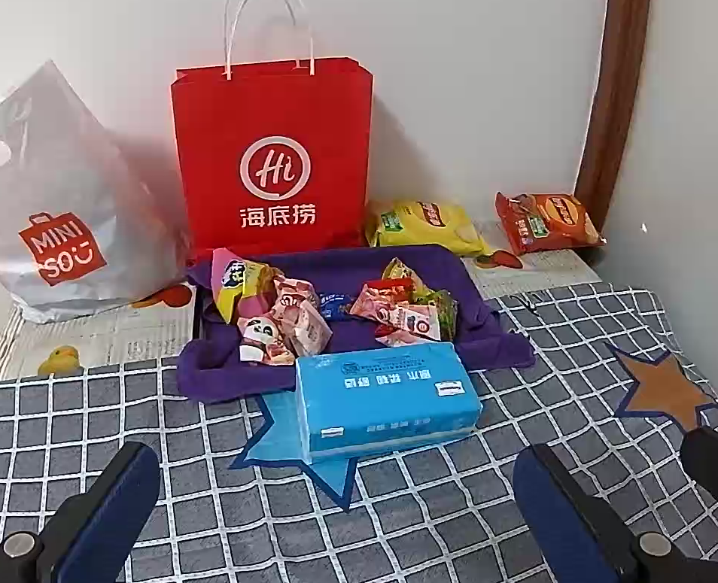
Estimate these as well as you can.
is pixel (479, 13) closer than 40 in to the camera

yes

What distance separates pixel (180, 117) from pixel (40, 121) in inches? Reply in plain English.

roughly 6.3 in

Check whether the distance from the camera to pixel (282, 398) is below 10 in.

no

Which object, pixel (549, 97) or pixel (116, 318), has more distance to the camera? Reply in plain English.

Pixel (549, 97) is the more distant one.

Which is farther from the spot the photo was taken from, pixel (40, 121) or pixel (180, 117)? Reply in plain English.

It would be pixel (180, 117).

i need the depth for pixel (332, 515)
I need it in inches. Reply in plain English.

Somewhere near 13.8 in.

